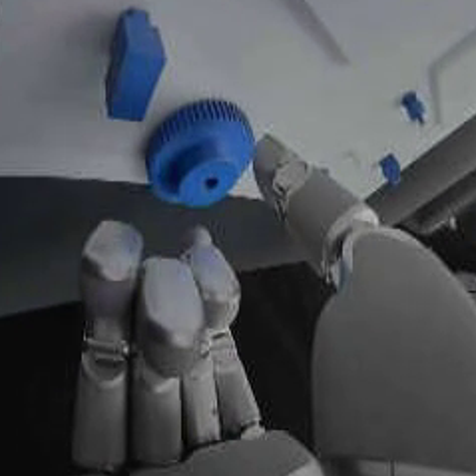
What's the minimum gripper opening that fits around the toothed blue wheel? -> 5.6 cm
